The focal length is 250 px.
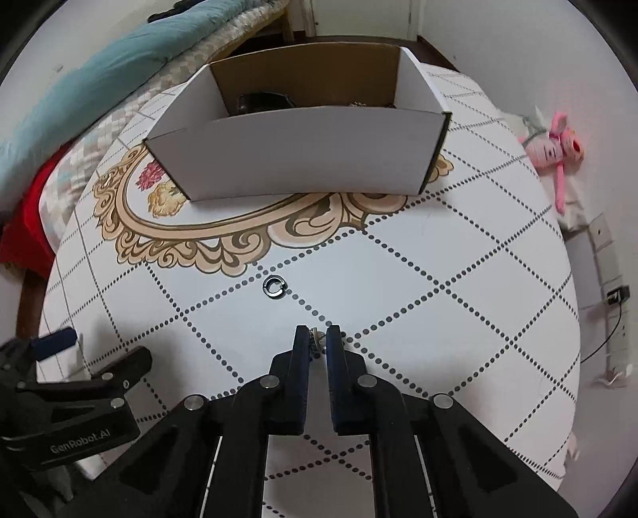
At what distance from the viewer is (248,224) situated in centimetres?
15.8

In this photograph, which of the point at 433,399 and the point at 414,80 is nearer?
the point at 433,399

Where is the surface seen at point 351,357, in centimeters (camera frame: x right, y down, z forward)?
(1.4, 3.6, 9.7)

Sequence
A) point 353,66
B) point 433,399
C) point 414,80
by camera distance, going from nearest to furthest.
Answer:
point 433,399, point 414,80, point 353,66

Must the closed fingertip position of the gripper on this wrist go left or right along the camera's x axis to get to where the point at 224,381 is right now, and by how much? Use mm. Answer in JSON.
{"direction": "left", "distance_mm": 54}

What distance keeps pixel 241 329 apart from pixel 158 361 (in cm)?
6.7

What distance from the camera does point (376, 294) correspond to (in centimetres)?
13.4

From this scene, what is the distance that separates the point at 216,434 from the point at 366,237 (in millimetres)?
129

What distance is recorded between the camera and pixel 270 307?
0.137 meters

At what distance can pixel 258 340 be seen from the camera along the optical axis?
0.131 metres

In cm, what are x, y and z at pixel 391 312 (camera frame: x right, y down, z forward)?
(4.1, 2.3, 13.0)

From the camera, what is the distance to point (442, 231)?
144 millimetres

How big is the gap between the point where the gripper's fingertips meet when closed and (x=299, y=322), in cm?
1.4

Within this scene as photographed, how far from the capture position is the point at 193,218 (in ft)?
0.543

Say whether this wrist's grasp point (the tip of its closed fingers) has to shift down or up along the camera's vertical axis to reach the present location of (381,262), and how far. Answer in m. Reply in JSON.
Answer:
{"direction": "up", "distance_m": 0.041}

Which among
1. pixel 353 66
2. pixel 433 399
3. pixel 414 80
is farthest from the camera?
pixel 353 66

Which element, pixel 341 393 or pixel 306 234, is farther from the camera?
pixel 306 234

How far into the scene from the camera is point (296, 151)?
0.126 metres

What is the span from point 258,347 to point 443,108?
0.159 meters

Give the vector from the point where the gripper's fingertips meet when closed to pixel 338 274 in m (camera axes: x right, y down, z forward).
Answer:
(0.011, -0.035, 0.011)

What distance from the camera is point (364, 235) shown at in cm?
14.7

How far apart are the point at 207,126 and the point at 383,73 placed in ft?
0.528

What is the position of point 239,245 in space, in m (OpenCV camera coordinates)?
(-0.050, -0.017, 0.153)

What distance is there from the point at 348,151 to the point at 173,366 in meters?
0.166

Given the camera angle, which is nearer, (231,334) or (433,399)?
(433,399)

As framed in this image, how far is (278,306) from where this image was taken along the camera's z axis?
0.449 feet

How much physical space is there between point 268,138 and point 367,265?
0.091 m
